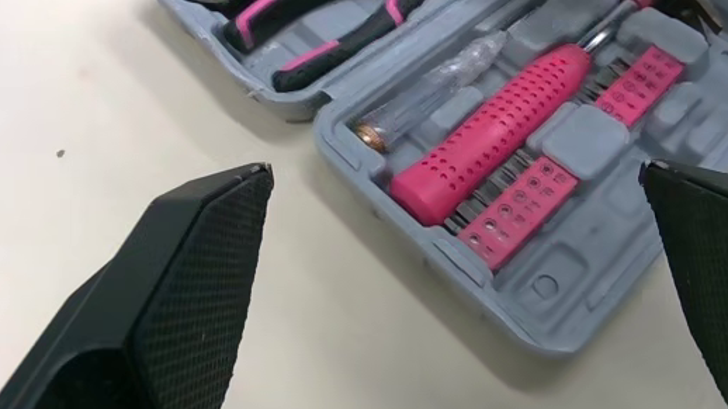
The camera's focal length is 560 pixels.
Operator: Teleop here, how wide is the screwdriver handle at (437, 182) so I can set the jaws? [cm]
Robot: 1.9 centimeters
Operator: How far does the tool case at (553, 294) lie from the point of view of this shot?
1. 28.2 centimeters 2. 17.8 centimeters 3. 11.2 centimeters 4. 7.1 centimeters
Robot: 2.
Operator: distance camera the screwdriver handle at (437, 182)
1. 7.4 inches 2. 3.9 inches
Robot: 1.
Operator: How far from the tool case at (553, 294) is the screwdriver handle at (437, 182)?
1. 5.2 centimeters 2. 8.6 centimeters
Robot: 1.
